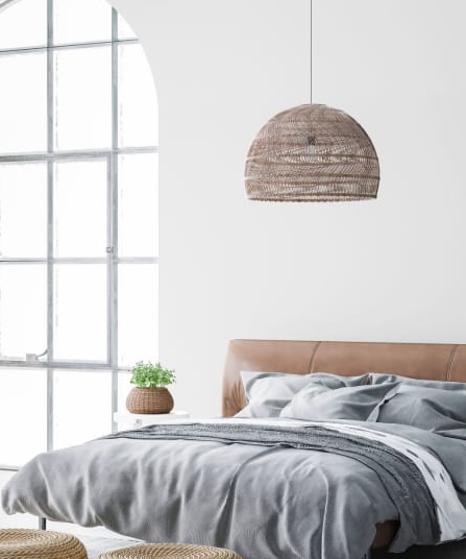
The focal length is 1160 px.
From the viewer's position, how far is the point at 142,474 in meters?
4.91

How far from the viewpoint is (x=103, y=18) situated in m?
7.71

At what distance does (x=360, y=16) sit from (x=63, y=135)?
2270mm

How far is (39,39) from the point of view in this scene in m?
7.92

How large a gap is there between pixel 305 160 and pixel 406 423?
1.39m

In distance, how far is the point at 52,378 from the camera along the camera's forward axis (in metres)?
7.86

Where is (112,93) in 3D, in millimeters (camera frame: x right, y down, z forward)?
(-799, -1229, 7648)

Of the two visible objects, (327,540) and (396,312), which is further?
(396,312)

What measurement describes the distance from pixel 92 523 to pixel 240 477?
30.3 inches

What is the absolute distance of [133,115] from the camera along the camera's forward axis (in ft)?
24.9

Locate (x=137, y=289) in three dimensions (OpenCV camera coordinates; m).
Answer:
(-0.63, 0.06, 7.60)

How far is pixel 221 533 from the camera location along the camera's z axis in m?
4.65

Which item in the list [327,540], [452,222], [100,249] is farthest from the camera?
[100,249]

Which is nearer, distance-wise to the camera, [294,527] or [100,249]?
[294,527]

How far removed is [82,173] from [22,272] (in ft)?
2.70

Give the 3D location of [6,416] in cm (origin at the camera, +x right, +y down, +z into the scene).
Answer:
(-157, 95, 805)

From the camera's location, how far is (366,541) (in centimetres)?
434

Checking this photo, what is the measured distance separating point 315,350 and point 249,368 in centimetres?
42

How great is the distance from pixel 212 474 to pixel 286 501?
38 centimetres

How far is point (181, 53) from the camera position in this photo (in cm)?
724

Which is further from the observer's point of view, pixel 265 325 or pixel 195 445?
pixel 265 325

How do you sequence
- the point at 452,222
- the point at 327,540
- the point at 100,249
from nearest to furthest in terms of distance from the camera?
the point at 327,540 → the point at 452,222 → the point at 100,249

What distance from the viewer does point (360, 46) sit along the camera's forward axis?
6732mm
